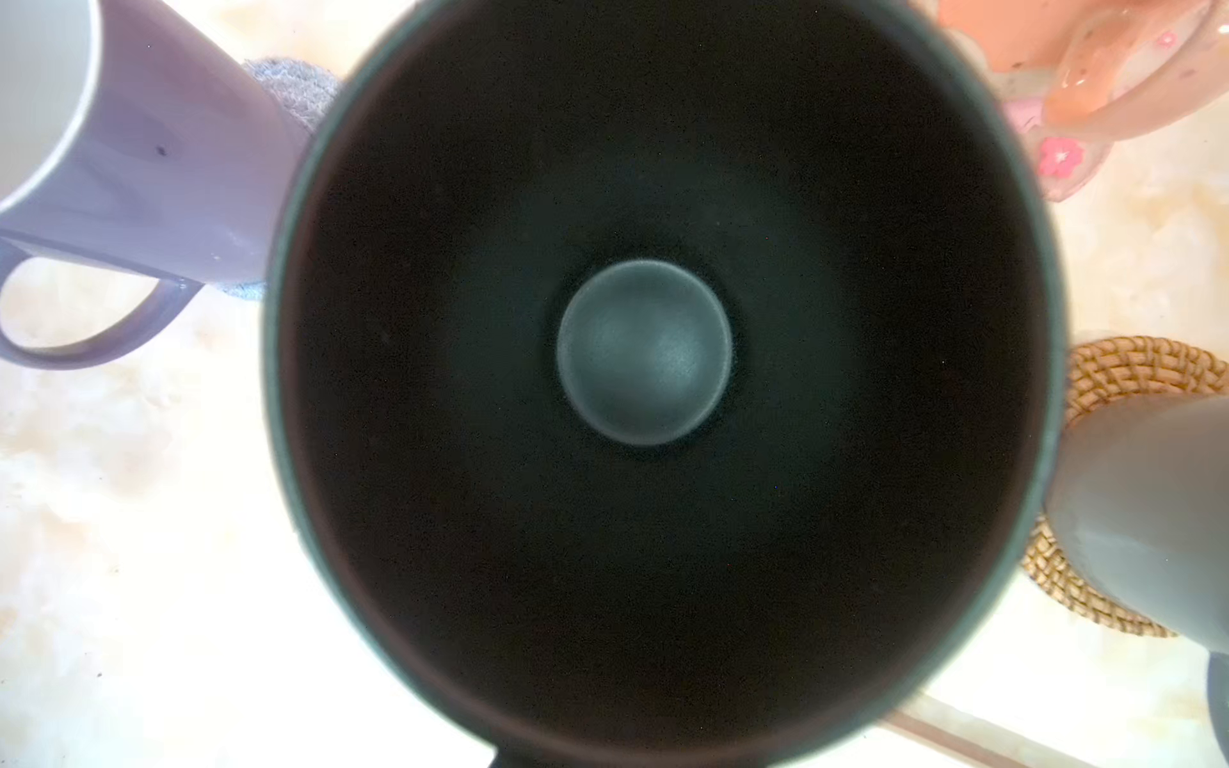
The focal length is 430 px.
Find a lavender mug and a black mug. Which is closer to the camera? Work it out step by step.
Lavender mug: pixel (151, 148), depth ≈ 12.8 cm
Black mug: pixel (625, 603), depth ≈ 8.6 cm
Depths: 8.6 < 12.8
Closer to the camera: black mug
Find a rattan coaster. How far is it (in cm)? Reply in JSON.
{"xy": [1120, 366], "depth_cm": 17.2}
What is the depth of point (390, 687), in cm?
18.9
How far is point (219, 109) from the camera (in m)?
0.145
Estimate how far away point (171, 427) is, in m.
0.205
